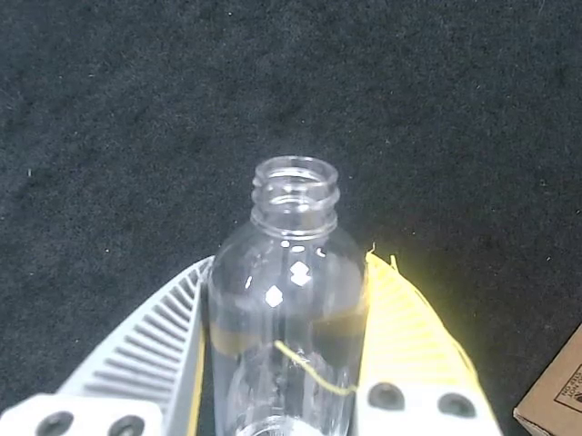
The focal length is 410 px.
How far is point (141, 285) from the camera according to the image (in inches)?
7.09

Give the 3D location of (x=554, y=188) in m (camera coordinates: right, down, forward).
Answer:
(0.141, -0.012, 0.214)

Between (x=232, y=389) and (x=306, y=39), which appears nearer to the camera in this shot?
(x=232, y=389)

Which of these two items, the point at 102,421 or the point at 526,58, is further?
the point at 526,58

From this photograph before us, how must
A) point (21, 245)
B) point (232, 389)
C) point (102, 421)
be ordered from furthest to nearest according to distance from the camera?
point (21, 245), point (232, 389), point (102, 421)

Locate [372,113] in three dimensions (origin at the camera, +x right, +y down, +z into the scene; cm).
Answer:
(4.5, -4.8, 20.2)

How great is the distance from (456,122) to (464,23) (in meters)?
0.054

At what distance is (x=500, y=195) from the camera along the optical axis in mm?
210

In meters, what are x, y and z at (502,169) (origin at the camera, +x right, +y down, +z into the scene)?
(0.113, -0.022, 0.212)

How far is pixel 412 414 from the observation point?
7.3 centimetres

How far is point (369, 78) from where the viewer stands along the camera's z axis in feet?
0.669

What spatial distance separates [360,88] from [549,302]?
0.470 ft

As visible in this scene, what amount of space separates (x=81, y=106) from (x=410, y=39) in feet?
0.528

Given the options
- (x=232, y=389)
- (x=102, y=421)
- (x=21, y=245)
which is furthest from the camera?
(x=21, y=245)

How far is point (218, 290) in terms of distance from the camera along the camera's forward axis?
0.107m

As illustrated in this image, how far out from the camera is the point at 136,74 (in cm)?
18.7

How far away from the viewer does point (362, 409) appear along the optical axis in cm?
7.4

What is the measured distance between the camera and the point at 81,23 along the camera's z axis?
185mm

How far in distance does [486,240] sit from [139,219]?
166mm

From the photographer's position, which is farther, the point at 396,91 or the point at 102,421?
the point at 396,91

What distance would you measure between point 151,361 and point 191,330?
0.040 feet

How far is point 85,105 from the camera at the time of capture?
183 mm

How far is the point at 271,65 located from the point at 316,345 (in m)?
0.140
